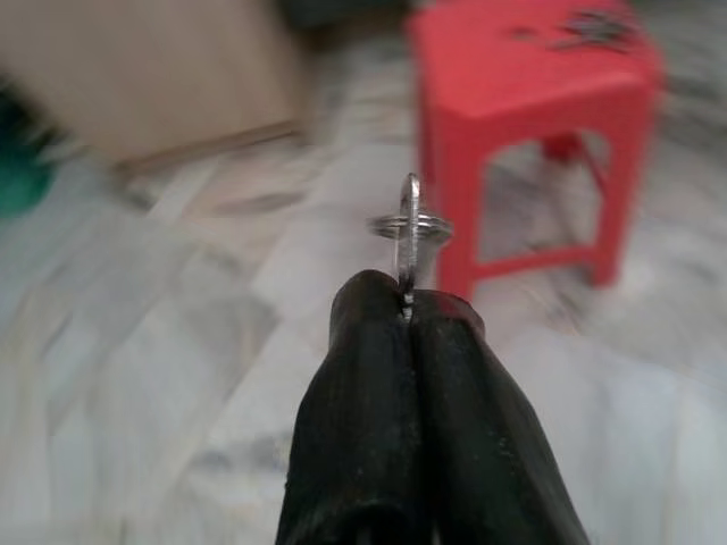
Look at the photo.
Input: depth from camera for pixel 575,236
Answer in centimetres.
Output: approx. 94 centimetres
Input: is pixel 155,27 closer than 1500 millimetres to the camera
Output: yes
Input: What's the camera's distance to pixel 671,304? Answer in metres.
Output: approx. 0.84 metres
